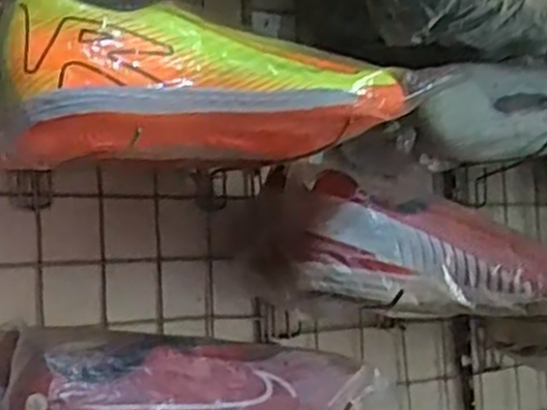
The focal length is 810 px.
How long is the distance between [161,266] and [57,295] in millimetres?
91

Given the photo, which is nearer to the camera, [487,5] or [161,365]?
[161,365]

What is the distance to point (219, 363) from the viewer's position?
519 millimetres

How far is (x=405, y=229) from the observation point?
1.897 ft

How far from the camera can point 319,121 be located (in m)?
0.525

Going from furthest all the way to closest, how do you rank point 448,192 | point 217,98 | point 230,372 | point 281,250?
1. point 448,192
2. point 281,250
3. point 230,372
4. point 217,98

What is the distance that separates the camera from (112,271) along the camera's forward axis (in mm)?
631

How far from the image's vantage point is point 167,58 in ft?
1.493

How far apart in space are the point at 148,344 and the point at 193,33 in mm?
192

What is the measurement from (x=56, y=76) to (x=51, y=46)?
0.018 meters

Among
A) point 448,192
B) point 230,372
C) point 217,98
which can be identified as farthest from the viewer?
point 448,192

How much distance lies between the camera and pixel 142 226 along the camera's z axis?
0.649 meters

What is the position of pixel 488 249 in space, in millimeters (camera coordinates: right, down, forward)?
(158, 32, 600)

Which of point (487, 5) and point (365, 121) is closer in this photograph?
point (365, 121)

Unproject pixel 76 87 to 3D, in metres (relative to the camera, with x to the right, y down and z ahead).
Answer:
(-0.107, -0.064, 0.437)

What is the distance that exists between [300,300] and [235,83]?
172 millimetres

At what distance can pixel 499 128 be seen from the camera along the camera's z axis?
2.244ft

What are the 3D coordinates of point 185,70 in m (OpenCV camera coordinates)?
(-0.050, -0.076, 0.459)

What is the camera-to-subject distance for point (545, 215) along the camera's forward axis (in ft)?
3.081

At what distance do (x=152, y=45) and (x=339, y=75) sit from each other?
4.85 inches

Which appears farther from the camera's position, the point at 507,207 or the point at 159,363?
the point at 507,207

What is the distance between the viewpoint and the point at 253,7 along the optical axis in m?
0.727

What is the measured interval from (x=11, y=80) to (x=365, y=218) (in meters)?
0.257
